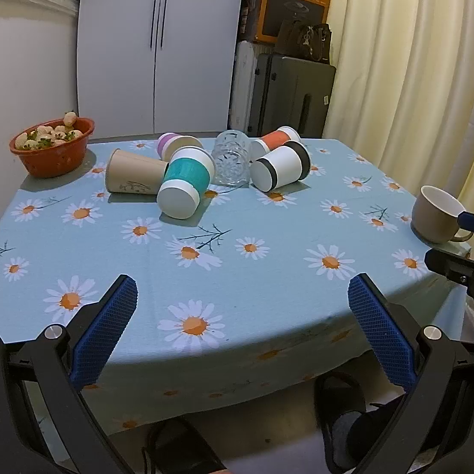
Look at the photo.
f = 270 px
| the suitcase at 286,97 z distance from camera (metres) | 1.269 |
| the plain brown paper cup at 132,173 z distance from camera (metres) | 0.357 |
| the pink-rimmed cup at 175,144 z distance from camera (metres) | 0.415 |
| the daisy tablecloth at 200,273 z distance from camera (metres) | 0.282 |
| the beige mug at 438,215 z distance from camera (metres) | 0.336 |
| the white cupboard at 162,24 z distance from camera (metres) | 1.267 |
